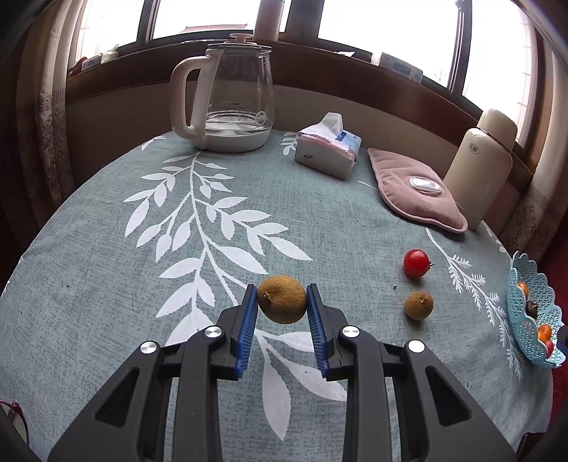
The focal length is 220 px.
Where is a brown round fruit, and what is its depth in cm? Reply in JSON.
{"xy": [282, 299], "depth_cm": 10.9}
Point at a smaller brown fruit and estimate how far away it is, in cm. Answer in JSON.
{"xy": [419, 305], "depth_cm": 14.9}
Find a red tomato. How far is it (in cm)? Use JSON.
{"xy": [416, 263], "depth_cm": 18.7}
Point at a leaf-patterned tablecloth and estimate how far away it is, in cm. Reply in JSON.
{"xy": [141, 284], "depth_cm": 14.1}
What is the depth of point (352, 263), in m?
0.199
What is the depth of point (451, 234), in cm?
26.7
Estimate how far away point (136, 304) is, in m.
0.128
